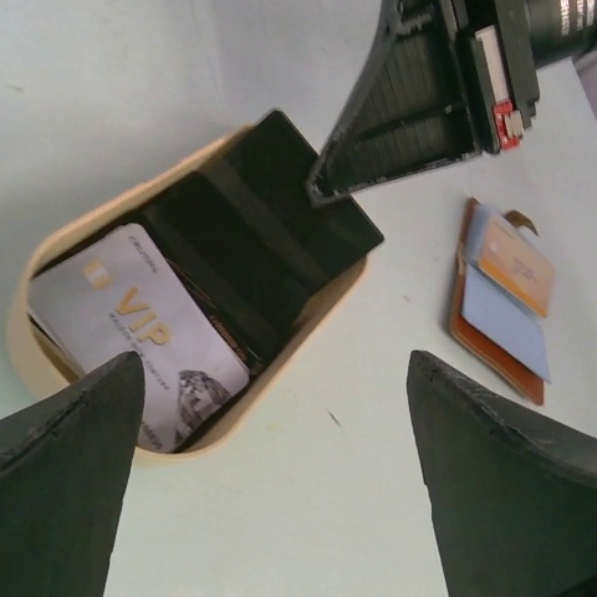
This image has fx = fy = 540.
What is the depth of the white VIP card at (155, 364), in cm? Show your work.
True size ≈ 8.5 cm
Edges: (75, 255), (199, 424)
Size in pixels = √((199 − 75)² + (424 − 255)²) = 210 px
Depth = focal length × true size ÷ size in pixels = 540 × 8.5 ÷ 210 = 21.9 cm
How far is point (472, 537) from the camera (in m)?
0.100
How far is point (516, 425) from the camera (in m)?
0.092
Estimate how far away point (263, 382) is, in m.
0.235
